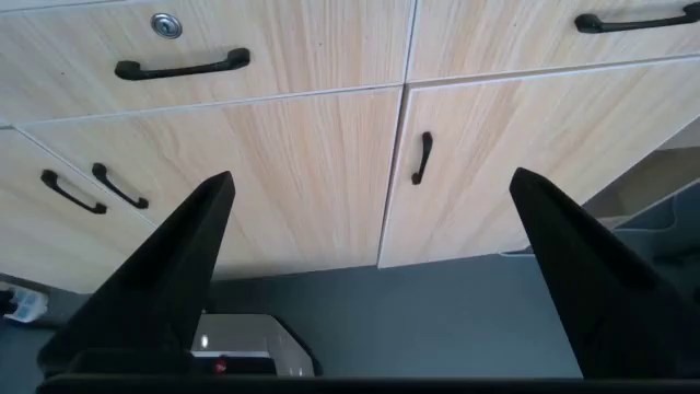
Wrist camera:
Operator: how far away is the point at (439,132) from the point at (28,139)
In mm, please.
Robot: 533 mm
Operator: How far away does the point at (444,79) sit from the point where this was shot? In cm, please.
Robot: Approximately 42.4 cm.
